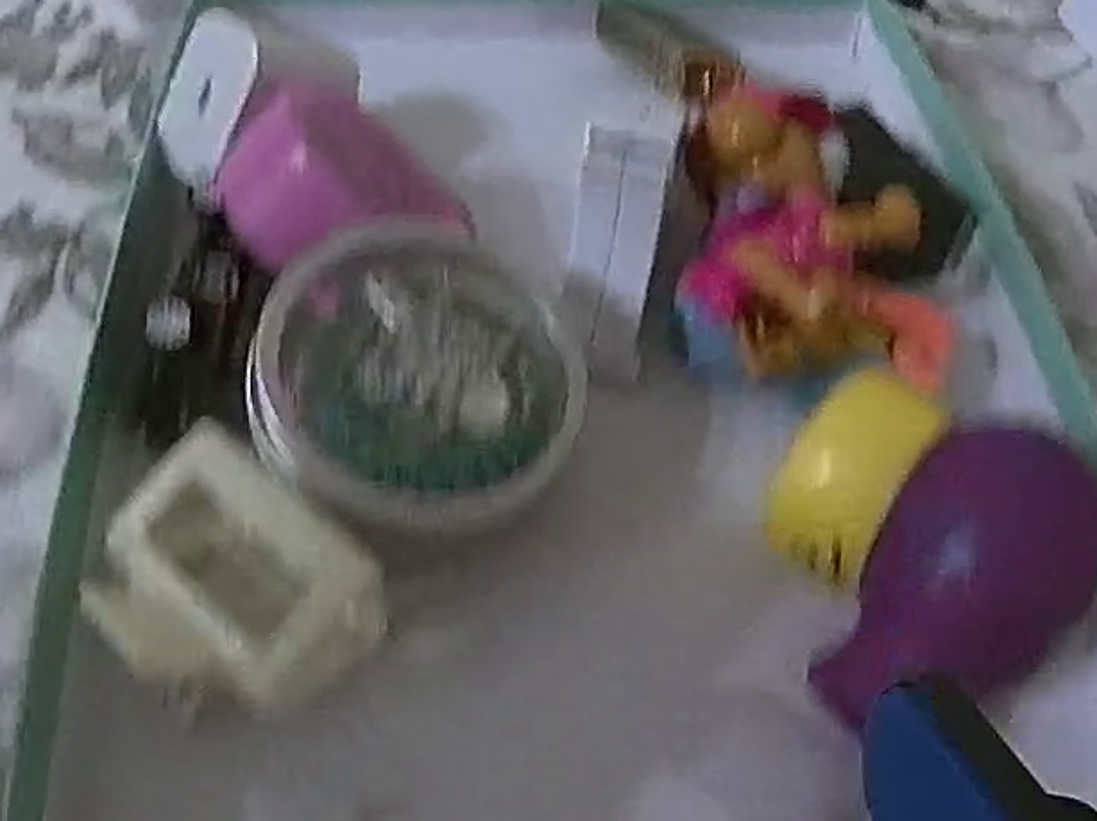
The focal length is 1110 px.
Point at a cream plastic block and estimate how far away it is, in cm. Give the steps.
Pixel: (237, 573)
Edges: (156, 683), (309, 505)
Apparent size = √((309 − 156)² + (683 − 505)²) = 235 px
Physical size ≈ 4.5 cm
Distance = focal length × physical size ÷ apparent size = 1110 × 4.5 ÷ 235 = 21.3 cm
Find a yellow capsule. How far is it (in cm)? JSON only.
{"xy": [854, 474], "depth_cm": 19.9}
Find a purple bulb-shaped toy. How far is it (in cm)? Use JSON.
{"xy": [985, 560], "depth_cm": 17.2}
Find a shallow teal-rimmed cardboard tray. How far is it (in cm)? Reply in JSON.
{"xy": [99, 467], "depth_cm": 23.5}
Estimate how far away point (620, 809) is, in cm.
19.8
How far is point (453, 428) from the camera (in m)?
0.218
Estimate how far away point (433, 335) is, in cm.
22.9
